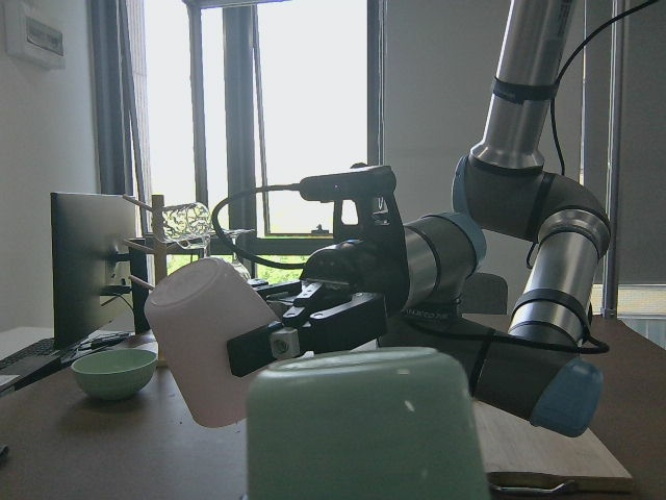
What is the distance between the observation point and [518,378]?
39.4 centimetres

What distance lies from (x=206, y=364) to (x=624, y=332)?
115.7 cm

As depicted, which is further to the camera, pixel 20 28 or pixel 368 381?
pixel 20 28

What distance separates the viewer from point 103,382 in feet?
2.515

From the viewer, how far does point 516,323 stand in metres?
0.441

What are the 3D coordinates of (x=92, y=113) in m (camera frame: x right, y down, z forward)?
(-1.501, -0.869, 3.005)

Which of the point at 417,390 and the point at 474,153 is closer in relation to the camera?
the point at 417,390

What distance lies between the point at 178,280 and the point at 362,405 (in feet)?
0.684

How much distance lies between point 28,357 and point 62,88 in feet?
7.040

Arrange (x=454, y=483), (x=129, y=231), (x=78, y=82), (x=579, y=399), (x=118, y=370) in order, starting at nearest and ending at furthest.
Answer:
(x=454, y=483) → (x=579, y=399) → (x=118, y=370) → (x=129, y=231) → (x=78, y=82)

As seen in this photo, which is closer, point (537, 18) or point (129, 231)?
point (537, 18)

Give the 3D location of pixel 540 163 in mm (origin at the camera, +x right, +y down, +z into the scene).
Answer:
(238, -103, 556)

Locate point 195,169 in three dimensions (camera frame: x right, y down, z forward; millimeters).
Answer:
(-431, -260, 1508)

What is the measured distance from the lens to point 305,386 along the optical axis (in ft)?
0.332

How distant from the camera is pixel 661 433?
64.8 centimetres

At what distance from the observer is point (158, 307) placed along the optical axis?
0.883 feet

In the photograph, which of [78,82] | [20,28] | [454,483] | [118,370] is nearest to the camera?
[454,483]

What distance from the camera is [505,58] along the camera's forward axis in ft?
1.637

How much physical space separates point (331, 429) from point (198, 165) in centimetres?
150.0

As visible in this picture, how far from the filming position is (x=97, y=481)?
557 mm

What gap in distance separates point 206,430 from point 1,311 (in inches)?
87.53

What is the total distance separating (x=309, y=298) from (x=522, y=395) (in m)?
0.211

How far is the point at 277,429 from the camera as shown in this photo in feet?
0.323
